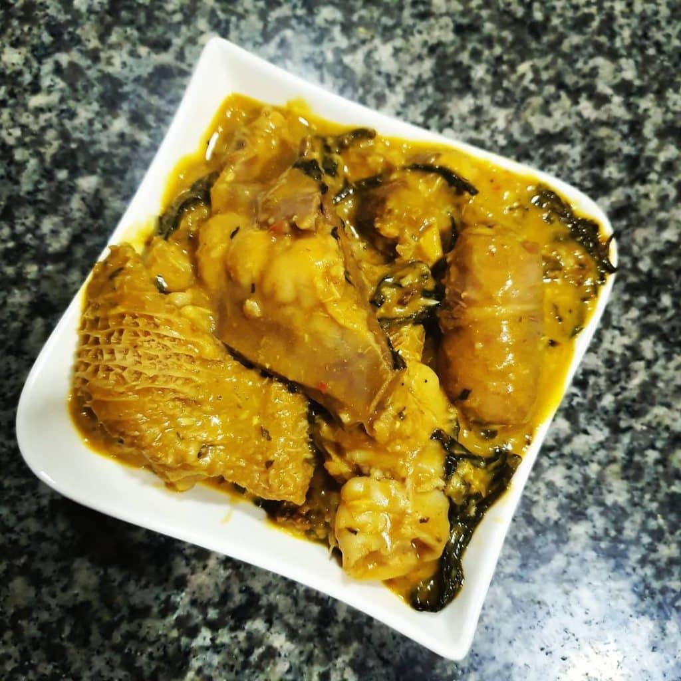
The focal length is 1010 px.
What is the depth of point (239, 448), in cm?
35.3
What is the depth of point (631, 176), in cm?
47.1
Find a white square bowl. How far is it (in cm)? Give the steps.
Position in the image: (211, 505)
Edges: (202, 52), (312, 586)
Size in the image = √((312 − 202)² + (586 − 52)²) = 545 px
Real size ≈ 19.5 cm
Distance from the camera = focal length × real size ÷ size in the image = 1010 × 19.5 ÷ 545 = 36.1 cm
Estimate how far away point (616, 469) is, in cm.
45.1
